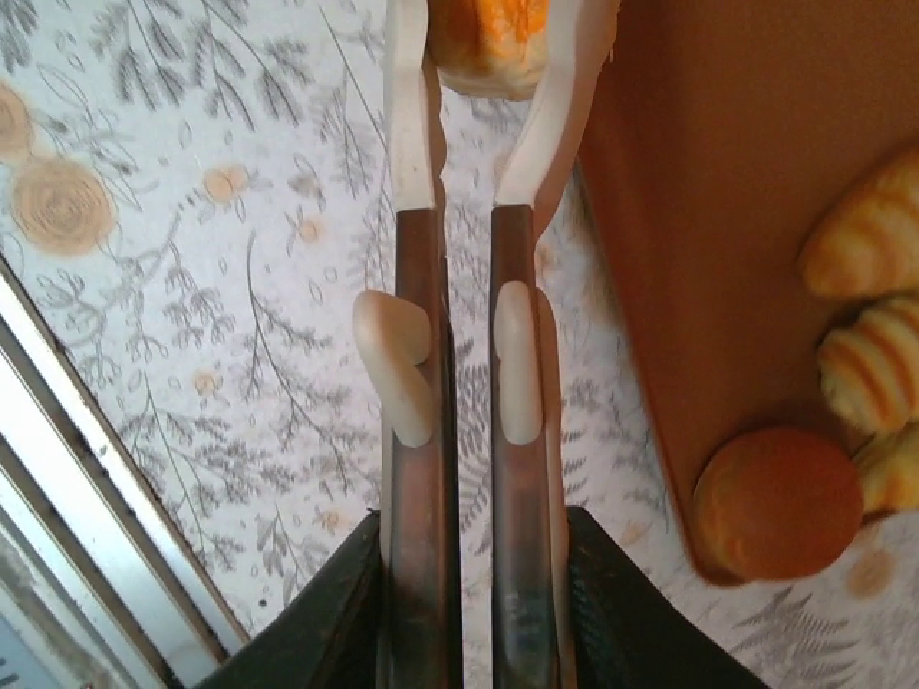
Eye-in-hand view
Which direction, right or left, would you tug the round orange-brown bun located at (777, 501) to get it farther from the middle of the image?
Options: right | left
right
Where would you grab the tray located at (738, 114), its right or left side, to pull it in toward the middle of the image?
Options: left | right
left
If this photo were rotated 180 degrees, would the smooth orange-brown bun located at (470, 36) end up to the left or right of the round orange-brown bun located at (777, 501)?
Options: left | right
right
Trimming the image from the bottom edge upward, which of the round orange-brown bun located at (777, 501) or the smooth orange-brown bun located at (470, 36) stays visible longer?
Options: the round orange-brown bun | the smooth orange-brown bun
the smooth orange-brown bun
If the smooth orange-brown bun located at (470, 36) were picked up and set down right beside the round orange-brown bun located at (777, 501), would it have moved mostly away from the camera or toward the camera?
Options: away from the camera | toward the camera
away from the camera
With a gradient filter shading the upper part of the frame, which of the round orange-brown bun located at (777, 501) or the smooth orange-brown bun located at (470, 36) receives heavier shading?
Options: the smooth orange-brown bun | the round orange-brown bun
the smooth orange-brown bun
